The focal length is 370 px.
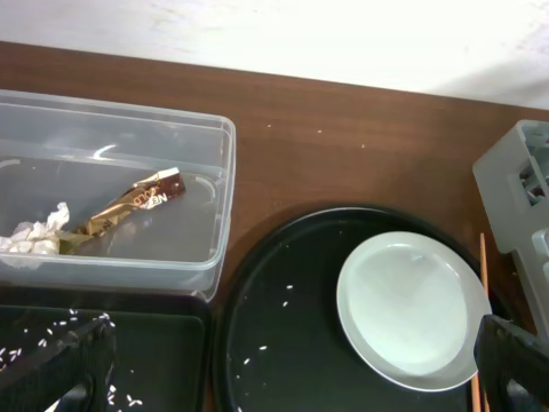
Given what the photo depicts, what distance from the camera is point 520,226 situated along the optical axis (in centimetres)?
46.7

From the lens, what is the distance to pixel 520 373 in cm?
7.4

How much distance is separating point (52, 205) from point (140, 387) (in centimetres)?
23.9

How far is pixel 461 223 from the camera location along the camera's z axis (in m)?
0.520

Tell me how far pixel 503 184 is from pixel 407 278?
206mm

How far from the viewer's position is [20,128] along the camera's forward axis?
452 millimetres

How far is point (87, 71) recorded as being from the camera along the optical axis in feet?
1.932

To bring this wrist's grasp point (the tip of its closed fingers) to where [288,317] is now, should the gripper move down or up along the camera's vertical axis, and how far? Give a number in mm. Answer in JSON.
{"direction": "down", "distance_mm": 91}

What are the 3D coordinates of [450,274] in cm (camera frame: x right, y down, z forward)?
(22.5, 8.7, 45.9)

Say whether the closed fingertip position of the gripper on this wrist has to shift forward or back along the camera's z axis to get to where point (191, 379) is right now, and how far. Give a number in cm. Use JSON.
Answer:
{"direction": "forward", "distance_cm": 28.0}

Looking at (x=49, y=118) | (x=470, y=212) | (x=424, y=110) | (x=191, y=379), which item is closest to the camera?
(x=191, y=379)

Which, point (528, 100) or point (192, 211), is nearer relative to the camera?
point (192, 211)

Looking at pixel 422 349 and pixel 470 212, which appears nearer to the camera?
pixel 422 349

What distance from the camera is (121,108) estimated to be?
42.7 cm

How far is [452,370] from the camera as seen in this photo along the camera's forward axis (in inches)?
15.53

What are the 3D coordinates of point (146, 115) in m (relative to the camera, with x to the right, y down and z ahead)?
(-0.144, -0.103, 0.431)

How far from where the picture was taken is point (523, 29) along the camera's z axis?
21.71 inches

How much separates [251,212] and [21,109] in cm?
28.1

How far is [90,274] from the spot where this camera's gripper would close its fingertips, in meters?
0.315

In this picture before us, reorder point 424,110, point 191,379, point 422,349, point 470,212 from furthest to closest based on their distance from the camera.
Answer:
1. point 424,110
2. point 470,212
3. point 422,349
4. point 191,379

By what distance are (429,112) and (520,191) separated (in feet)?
0.737

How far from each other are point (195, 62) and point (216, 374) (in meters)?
0.482

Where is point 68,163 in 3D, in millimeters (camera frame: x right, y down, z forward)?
(-262, -55, 488)

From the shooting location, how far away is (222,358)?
38.1 cm

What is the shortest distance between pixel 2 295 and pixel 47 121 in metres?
0.195

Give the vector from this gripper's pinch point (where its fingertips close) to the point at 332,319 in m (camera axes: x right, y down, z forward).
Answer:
(0.061, 0.096, 0.326)

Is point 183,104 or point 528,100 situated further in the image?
point 528,100
